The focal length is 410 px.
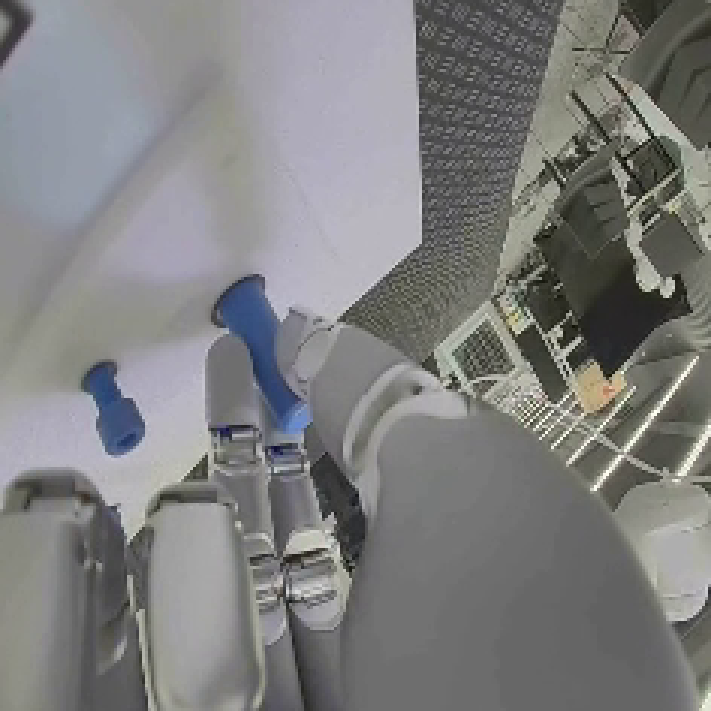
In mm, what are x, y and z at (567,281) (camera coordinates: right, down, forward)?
(1546, -500, 2791)

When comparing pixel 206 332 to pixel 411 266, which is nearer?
pixel 206 332

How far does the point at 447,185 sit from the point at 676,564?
1.202ft

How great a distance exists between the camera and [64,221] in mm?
75

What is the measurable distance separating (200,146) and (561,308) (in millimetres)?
3353

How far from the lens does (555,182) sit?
226.5 centimetres

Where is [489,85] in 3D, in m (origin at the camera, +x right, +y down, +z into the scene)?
(0.054, -0.095, 0.159)

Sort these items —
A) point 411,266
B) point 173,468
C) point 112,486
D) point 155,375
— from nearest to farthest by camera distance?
point 155,375 → point 112,486 → point 173,468 → point 411,266

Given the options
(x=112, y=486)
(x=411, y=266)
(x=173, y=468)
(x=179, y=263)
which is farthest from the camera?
(x=411, y=266)

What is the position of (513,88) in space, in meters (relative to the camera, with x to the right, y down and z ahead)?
(0.070, -0.103, 0.172)

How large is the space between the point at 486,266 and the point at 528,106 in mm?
231

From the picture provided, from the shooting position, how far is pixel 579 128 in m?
2.086

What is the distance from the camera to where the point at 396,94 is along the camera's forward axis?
13.0cm

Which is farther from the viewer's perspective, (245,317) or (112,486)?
(112,486)

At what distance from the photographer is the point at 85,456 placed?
137mm

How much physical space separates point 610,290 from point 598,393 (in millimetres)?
726

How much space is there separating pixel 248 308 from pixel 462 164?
13.3cm

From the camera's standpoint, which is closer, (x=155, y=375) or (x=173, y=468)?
(x=155, y=375)

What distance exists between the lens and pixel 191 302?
0.424 ft

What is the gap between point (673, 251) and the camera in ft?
7.203

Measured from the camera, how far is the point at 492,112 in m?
0.179

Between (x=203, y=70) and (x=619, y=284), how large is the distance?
3.386 metres

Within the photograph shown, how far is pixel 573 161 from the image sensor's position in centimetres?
213.2
